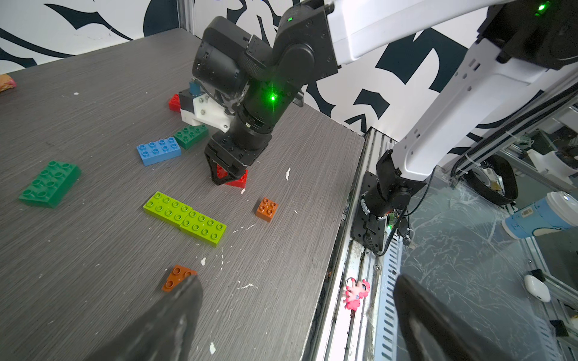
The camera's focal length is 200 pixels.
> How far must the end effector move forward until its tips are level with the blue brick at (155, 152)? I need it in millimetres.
around 286 mm
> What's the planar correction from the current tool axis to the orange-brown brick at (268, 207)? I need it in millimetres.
left 50 mm, then down 141 mm
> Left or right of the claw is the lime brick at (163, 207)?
left
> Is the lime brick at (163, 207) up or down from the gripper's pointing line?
down
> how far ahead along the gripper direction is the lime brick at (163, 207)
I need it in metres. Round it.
around 0.20 m
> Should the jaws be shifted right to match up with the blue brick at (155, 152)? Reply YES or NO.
NO
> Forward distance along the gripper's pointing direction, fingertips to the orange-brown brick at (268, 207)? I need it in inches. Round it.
around 10 in
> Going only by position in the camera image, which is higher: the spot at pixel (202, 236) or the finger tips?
the spot at pixel (202, 236)
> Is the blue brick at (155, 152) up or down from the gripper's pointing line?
down
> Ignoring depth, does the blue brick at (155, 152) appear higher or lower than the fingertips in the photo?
higher
